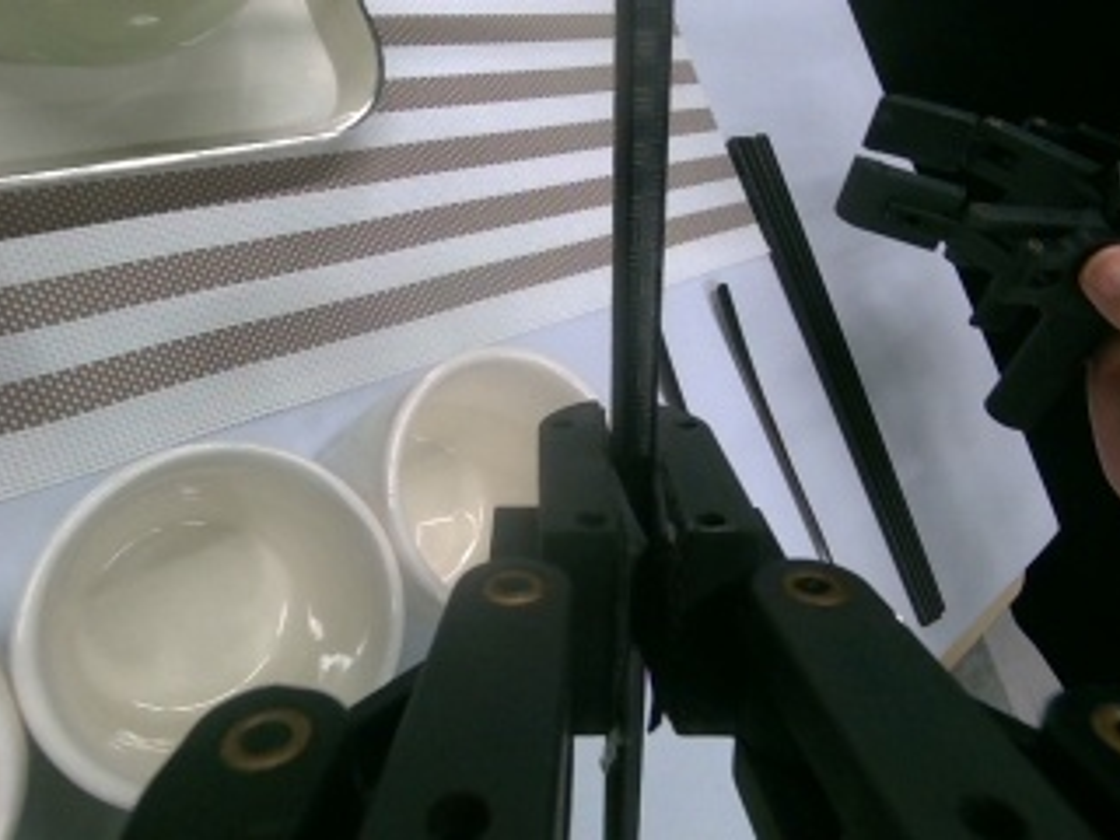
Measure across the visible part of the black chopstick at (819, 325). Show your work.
Actual size ≈ 23.8 cm
Edge pixels: (745, 137), (935, 619)
Apparent size = √((935 − 745)² + (619 − 137)²) = 518 px
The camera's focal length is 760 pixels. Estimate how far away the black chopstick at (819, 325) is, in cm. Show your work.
Depth = focal length × actual size / apparent size = 760 × 23.8 / 518 = 34.9 cm
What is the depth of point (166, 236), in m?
0.201
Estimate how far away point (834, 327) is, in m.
0.350
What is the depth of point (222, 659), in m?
0.183
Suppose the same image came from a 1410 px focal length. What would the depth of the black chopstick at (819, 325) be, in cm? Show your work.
Depth = focal length × actual size / apparent size = 1410 × 23.8 / 518 = 64.8 cm
